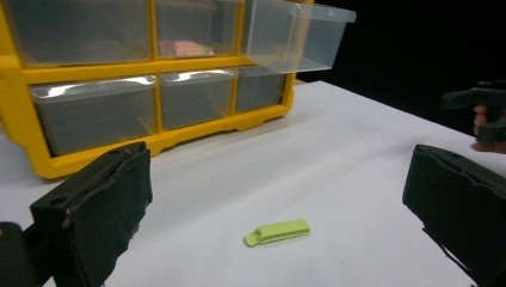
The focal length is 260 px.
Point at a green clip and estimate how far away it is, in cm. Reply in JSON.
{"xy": [277, 232], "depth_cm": 24.1}
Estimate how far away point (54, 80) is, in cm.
23.7
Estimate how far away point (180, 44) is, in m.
0.309
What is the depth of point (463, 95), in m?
0.370
